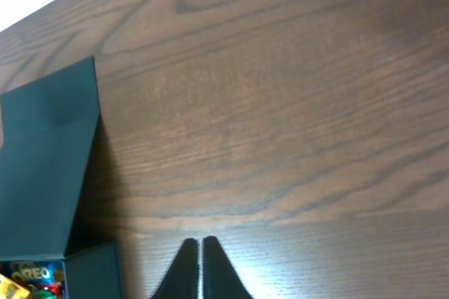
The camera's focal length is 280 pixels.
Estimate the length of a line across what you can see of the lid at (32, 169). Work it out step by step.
Real size ≈ 25.5 cm
Opposite edges: (8, 259), (60, 71)
Apparent size = √((60 − 8)² + (259 − 71)²) = 195 px
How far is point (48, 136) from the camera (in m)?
0.396
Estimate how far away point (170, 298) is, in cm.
5.8
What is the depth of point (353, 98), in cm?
25.3
